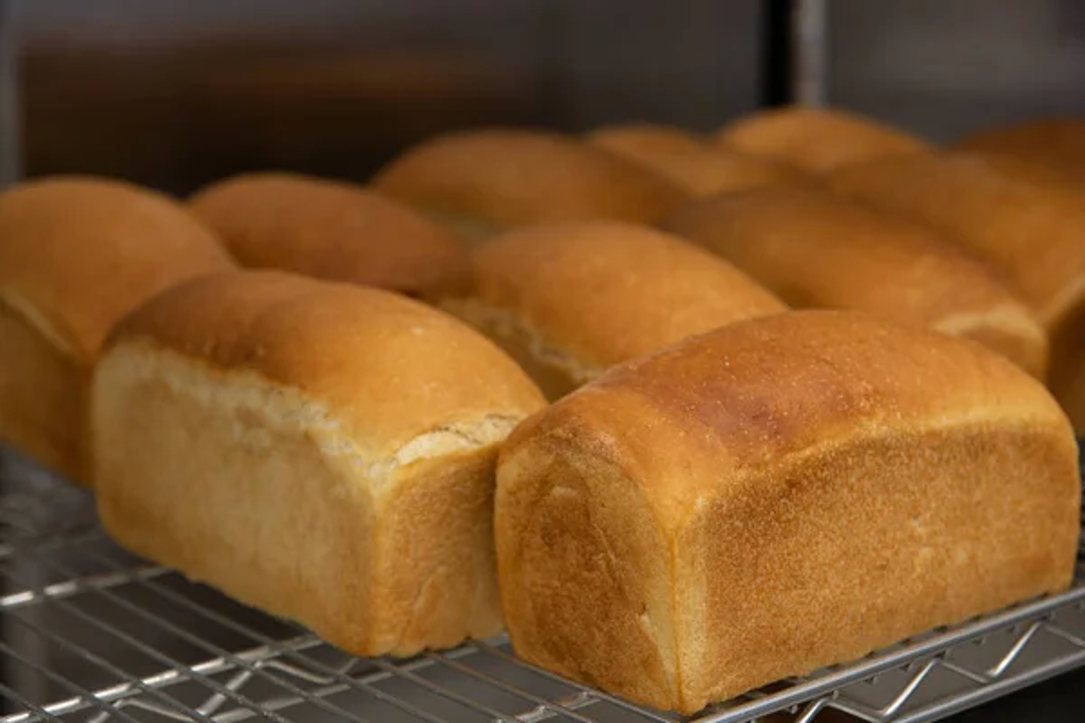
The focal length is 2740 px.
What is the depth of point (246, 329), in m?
1.182
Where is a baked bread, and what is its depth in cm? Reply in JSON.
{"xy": [778, 507], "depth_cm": 106.8}
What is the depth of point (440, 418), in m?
1.116
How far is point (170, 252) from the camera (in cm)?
134.4
